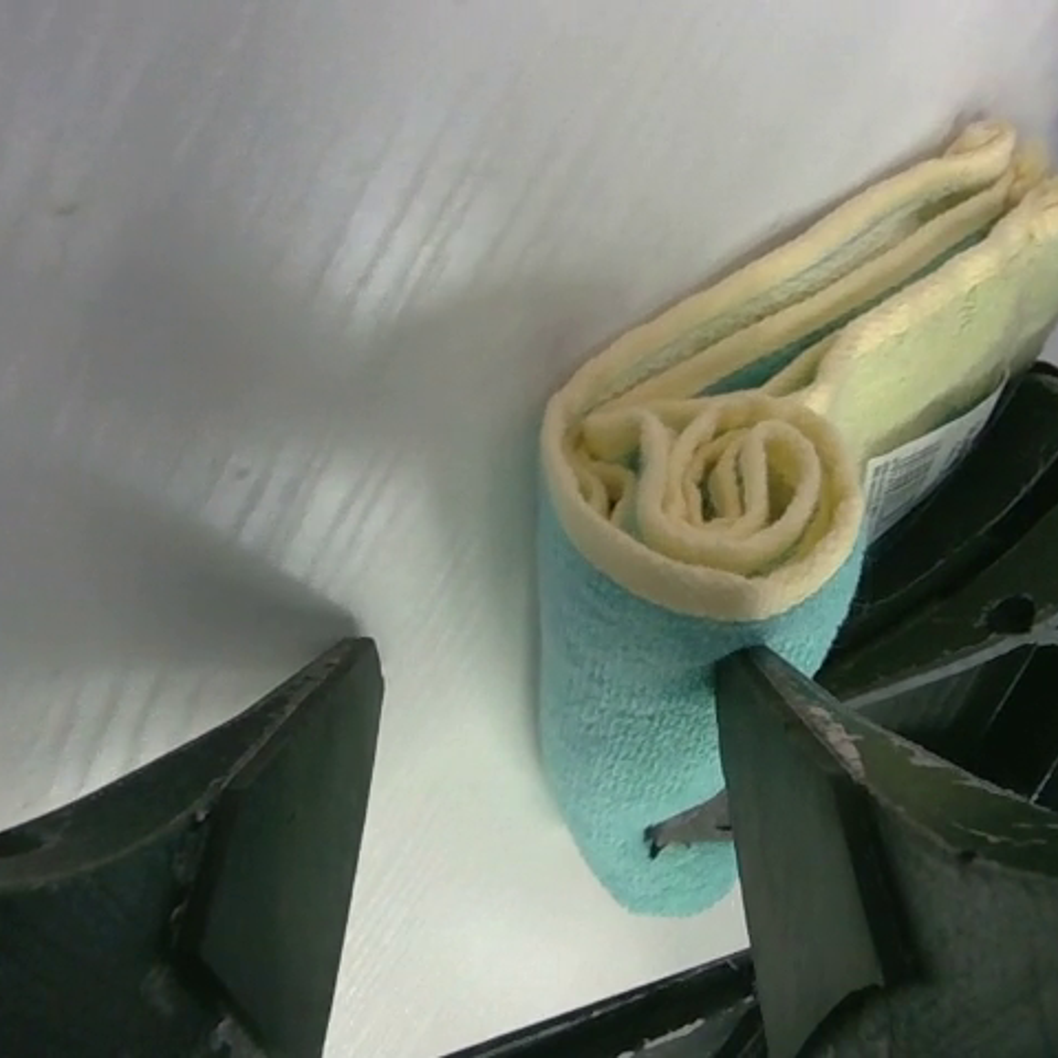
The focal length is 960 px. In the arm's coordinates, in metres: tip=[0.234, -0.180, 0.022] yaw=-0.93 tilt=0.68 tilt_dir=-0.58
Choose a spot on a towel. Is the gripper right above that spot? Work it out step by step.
Towel: at (717, 424)
Where the gripper would land: (536, 645)
Offset right in the picture ≈ 0.030 m
Offset up in the picture ≈ 0.031 m
Picture right, in the arm's axes = (cos(yaw), sin(yaw)) = (cos(-0.93), sin(-0.93)) = (0.598, -0.802)
Picture up, in the arm's axes = (-sin(yaw), cos(yaw)) = (0.802, 0.598)
Move = offset right · picture right + offset up · picture up = 0.030 · (0.598, -0.802) + 0.031 · (0.802, 0.598) = (0.043, -0.006) m
Target = tip + move = (0.234, -0.180) + (0.043, -0.006) = (0.277, -0.186) m
Length of the move = √(0.043² + (-0.006)²) = 0.043 m
Lined up (within 0.02 m)? 0.043 ≥ 0.02, so no
